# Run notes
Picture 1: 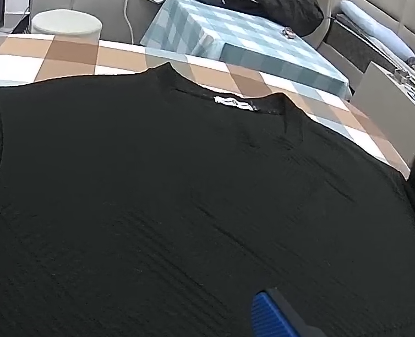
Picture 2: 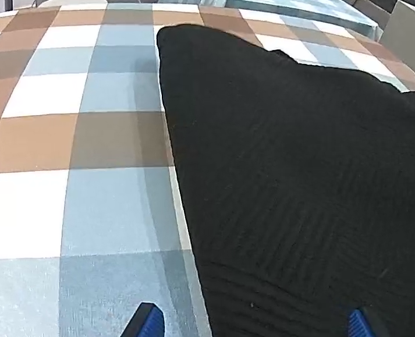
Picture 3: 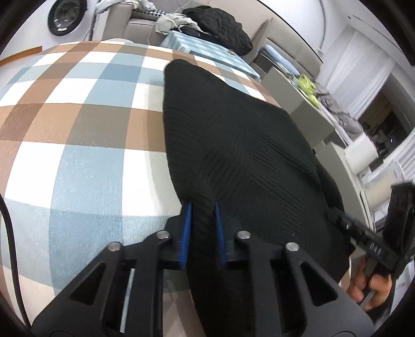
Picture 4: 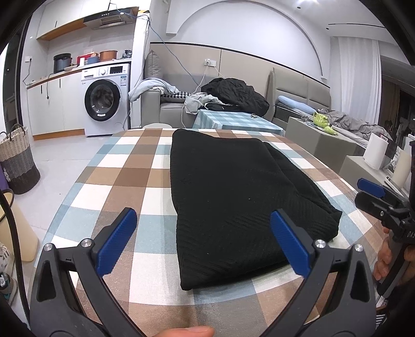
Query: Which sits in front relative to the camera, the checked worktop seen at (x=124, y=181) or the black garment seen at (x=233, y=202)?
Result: the black garment
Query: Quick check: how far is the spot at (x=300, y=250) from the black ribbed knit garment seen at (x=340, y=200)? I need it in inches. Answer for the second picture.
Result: 2.1 inches
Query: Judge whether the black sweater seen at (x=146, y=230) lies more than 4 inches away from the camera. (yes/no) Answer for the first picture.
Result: yes
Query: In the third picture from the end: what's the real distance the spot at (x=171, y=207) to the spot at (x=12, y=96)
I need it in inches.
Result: 7.7 inches
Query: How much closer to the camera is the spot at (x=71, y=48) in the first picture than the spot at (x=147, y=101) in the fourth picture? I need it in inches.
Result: 41.2 inches
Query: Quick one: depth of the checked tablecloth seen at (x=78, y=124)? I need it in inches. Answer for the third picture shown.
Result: 5.6 inches
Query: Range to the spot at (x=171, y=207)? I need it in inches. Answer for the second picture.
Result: 9.1 inches
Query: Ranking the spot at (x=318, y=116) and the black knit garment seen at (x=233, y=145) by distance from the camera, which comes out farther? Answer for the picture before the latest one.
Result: the spot at (x=318, y=116)
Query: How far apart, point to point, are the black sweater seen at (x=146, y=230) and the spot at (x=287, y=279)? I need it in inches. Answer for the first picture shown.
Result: 5.2 inches
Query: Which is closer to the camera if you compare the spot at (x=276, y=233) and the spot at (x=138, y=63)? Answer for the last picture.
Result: the spot at (x=276, y=233)
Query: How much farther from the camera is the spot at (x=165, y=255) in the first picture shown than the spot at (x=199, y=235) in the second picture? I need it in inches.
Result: 3.2 inches
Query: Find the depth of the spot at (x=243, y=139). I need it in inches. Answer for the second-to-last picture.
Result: 7.8 inches
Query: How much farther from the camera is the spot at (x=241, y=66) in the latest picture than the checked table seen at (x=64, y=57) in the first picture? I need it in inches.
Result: 78.3 inches
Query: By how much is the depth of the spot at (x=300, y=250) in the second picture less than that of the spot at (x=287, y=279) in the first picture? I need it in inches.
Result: 4.4 inches
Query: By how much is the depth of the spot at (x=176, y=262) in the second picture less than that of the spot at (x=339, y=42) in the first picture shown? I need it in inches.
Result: 94.9 inches
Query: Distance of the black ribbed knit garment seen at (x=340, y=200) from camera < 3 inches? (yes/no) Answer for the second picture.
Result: no
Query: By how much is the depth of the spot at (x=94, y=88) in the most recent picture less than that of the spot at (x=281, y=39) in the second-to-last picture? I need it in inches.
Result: 25.1 inches
